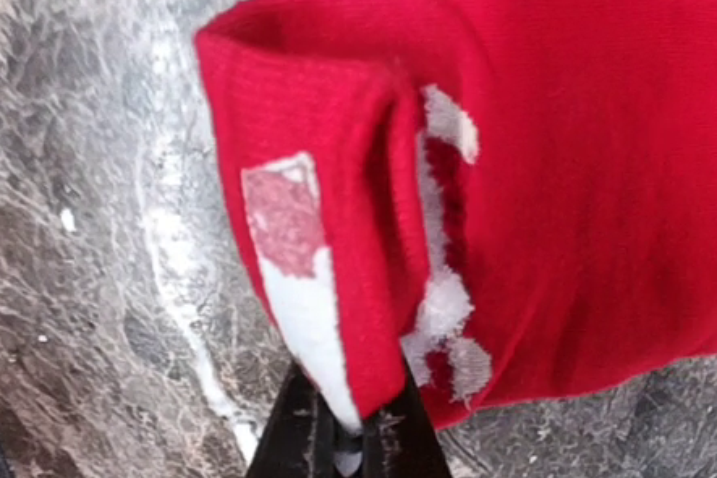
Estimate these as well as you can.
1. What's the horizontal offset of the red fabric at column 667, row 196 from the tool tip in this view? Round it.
Close to 6 cm right.
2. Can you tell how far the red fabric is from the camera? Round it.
That's 9 cm.
